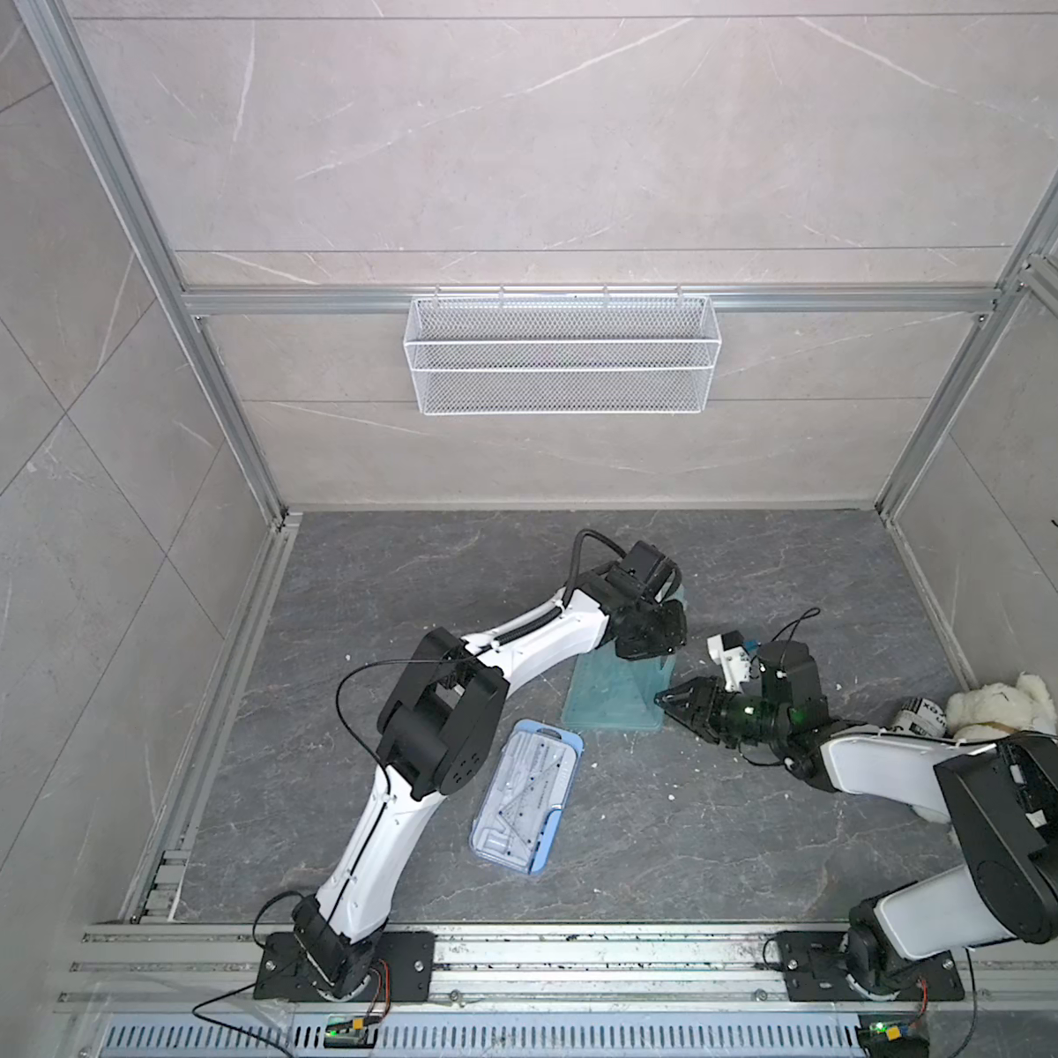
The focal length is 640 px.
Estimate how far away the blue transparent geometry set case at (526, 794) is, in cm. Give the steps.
Edges: (499, 865), (553, 723)
Actual size ≈ 20.2 cm
Size in pixels = √((553 - 499)² + (865 - 723)²) = 152 px
Depth = focal length × actual size / size in pixels = 640 × 20.2 / 152 = 85.1 cm
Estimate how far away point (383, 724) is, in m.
0.60
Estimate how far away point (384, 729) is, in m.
0.60
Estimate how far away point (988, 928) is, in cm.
50.8
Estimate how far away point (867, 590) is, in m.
1.11
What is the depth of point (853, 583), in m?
1.13
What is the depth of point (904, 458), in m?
1.18
